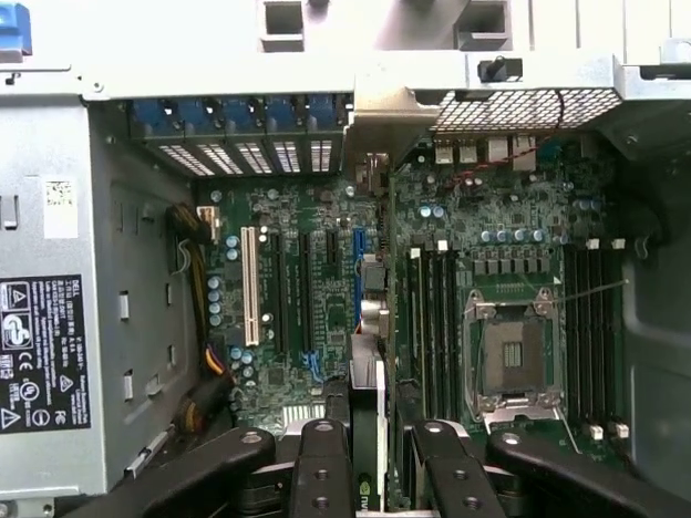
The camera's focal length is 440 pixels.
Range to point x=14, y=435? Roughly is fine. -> 177 millimeters
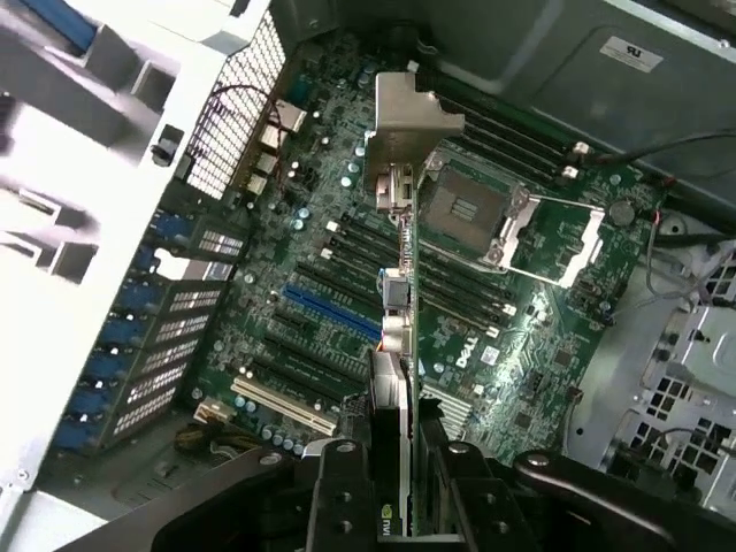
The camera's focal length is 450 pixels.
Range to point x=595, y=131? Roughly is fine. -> 343 millimeters
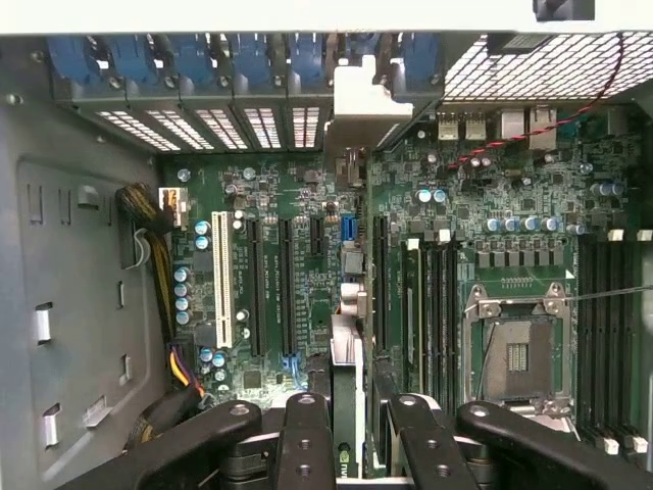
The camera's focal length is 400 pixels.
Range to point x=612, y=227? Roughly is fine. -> 276 millimeters
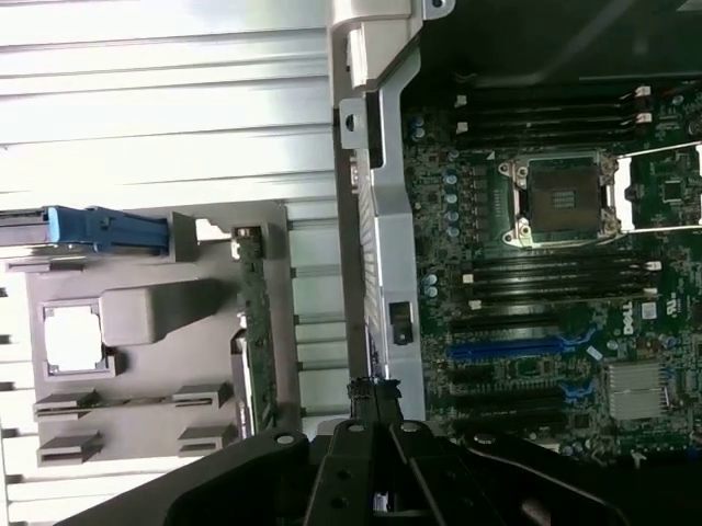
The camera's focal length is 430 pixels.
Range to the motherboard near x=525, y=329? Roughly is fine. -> 346 millimeters
